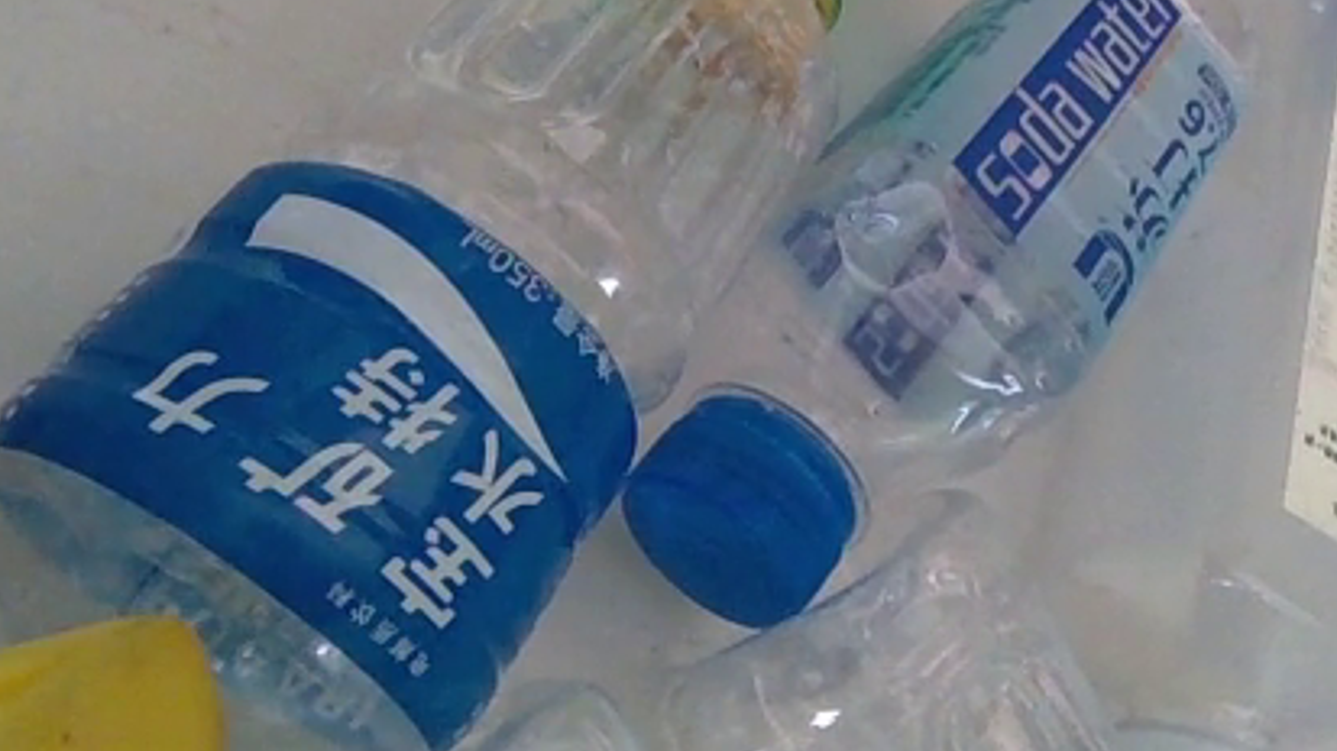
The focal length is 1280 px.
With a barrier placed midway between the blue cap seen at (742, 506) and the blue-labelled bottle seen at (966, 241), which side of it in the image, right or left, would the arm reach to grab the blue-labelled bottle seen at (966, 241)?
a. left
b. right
b.
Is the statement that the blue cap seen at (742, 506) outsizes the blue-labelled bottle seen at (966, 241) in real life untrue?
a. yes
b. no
a.
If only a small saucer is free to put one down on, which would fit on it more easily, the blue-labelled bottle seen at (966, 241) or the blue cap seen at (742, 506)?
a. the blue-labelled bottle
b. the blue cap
b.
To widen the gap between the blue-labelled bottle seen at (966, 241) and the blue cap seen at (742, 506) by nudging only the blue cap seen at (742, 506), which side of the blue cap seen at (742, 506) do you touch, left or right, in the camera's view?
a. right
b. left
a.
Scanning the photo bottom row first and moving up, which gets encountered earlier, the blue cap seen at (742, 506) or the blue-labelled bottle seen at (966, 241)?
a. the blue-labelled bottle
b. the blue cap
b.
